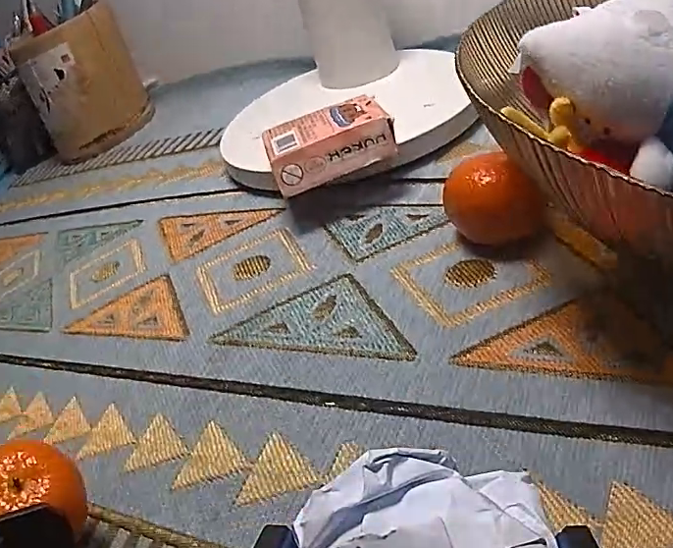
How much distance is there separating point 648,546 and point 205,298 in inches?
7.95

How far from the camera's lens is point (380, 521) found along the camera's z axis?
99 millimetres

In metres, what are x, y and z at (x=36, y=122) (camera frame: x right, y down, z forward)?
(-0.294, -0.158, 0.531)

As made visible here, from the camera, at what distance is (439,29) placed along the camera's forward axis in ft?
1.30

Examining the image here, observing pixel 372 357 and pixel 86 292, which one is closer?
pixel 372 357

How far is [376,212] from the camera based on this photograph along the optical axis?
274 mm

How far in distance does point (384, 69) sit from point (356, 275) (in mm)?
174

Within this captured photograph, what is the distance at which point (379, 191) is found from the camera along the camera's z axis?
0.29m

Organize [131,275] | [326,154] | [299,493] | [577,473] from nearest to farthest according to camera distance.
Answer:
[577,473]
[299,493]
[326,154]
[131,275]

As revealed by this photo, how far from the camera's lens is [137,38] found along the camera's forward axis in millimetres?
501

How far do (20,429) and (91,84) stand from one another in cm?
31.2

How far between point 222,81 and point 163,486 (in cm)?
38.8

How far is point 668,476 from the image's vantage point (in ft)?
0.45

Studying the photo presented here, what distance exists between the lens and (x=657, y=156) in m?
0.14

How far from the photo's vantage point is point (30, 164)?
1.790 ft

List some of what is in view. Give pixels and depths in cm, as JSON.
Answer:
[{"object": "pen holder", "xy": [80, 79], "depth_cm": 44.3}, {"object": "pink carton", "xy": [328, 157], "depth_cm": 26.3}]

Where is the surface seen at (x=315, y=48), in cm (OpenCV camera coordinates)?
(-1.6, -14.1, 36.1)
